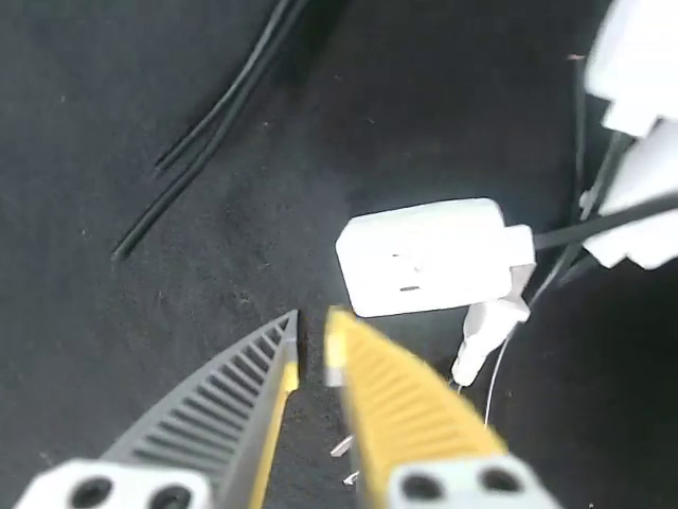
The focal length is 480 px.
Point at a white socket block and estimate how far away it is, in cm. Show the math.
Pixel: (424, 258)
Edge pixels: (342, 273), (531, 239)
Apparent size = sqrt((531 - 342)^2 + (273 - 239)^2) = 192 px
Physical size ≈ 5.5 cm
Distance = focal length * physical size / apparent size = 480 * 5.5 / 192 = 13.8 cm
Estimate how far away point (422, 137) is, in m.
0.148
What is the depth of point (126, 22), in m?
0.136
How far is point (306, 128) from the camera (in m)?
0.147
